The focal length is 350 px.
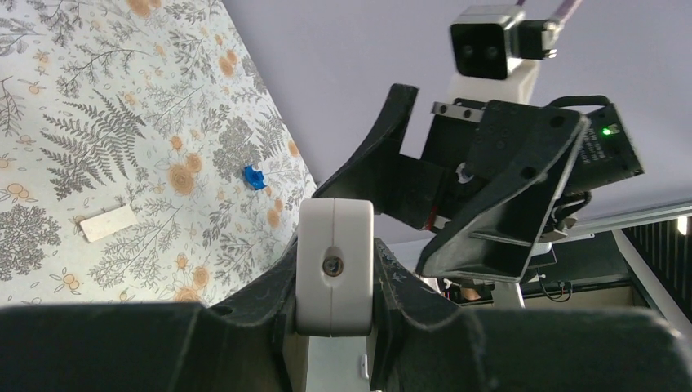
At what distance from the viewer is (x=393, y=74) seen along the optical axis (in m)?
0.757

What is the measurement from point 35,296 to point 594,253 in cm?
117.2

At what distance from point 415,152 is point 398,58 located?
218mm

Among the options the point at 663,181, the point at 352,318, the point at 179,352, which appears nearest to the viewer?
the point at 179,352

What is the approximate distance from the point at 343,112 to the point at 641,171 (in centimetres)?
64.6

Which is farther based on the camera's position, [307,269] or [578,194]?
[578,194]

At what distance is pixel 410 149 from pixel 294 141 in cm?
28.7

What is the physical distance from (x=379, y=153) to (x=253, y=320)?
198 mm

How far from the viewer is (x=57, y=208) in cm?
34.6

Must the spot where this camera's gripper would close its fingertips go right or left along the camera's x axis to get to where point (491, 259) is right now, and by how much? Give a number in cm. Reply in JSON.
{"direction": "right", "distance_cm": 8.6}

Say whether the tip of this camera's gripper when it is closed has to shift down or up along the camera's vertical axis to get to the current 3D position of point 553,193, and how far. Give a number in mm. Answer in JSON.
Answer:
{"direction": "up", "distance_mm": 22}

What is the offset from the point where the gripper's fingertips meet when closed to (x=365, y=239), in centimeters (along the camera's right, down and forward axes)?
(0.7, -0.8, -5.8)

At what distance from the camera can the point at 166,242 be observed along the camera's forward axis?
453mm

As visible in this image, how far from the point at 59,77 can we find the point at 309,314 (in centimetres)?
45.2

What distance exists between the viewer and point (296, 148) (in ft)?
2.815

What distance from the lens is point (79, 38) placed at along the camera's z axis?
0.411 m

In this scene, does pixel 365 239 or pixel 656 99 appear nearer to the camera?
pixel 365 239

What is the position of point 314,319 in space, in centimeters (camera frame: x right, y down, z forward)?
(-0.9, 3.1, 9.0)

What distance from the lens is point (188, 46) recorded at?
585 millimetres

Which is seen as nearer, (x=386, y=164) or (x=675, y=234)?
(x=386, y=164)

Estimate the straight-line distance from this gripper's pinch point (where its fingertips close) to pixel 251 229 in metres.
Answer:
0.501

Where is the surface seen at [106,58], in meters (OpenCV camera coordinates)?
(-0.304, -0.178, 0.438)

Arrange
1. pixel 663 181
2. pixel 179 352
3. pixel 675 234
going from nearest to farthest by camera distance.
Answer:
pixel 179 352, pixel 663 181, pixel 675 234

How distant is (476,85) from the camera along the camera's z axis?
10.03 inches

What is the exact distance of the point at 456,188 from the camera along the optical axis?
25.8 cm

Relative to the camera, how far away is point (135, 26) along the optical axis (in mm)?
492

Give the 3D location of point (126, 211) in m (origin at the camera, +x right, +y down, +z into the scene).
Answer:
(-0.260, 0.013, 0.408)
